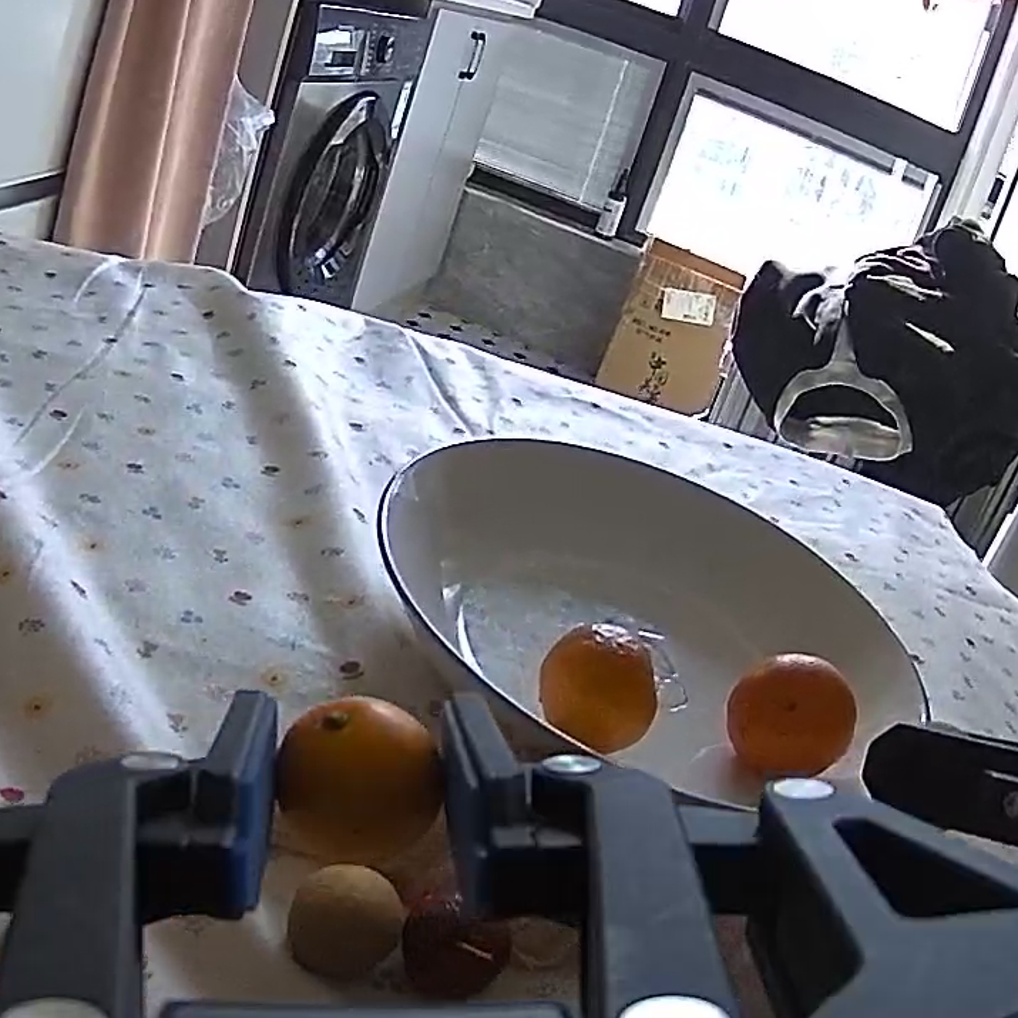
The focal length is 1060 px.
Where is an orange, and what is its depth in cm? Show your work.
Position in the image: (359, 770)
Endpoints: (359, 696), (359, 866)
Apparent span = 866 - 696 = 170 px
True span ~ 2.2 cm
Depth = focal length * true span / apparent span = 1060 * 2.2 / 170 = 13.7 cm
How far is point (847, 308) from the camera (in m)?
1.256
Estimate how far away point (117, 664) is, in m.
0.291
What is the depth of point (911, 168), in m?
2.493
